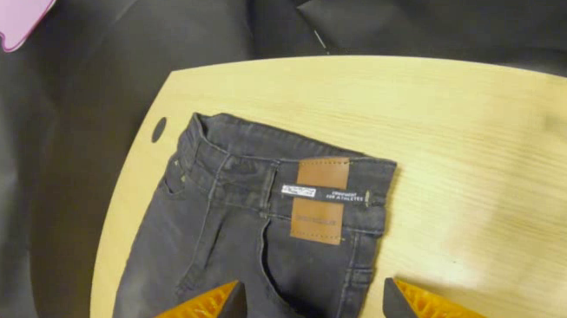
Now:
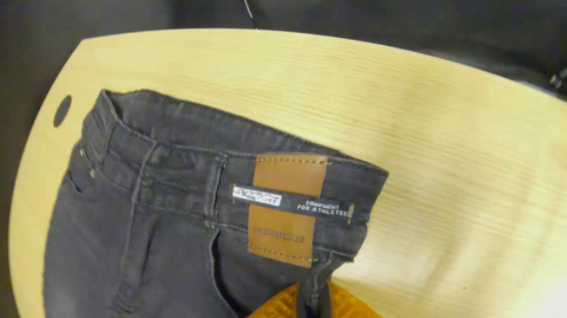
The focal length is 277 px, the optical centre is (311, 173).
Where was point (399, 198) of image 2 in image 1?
[427, 186]
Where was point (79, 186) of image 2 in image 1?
[172, 189]
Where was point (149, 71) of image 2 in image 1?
[228, 96]
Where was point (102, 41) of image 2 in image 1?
[187, 72]
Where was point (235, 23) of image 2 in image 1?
[306, 52]
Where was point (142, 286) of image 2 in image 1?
[211, 264]
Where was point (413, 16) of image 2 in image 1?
[473, 29]
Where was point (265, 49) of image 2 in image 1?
[317, 73]
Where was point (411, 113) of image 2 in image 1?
[429, 111]
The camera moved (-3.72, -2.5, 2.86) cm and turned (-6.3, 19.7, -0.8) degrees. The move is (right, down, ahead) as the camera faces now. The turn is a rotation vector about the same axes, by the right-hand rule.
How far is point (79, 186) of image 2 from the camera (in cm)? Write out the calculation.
In image 1: (172, 189)
Lens distortion: too large to triangulate
Estimated depth ≈ 19.6 cm
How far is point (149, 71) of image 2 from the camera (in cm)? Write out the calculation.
In image 1: (228, 96)
Lens distortion: too large to triangulate
Estimated depth ≈ 22.4 cm
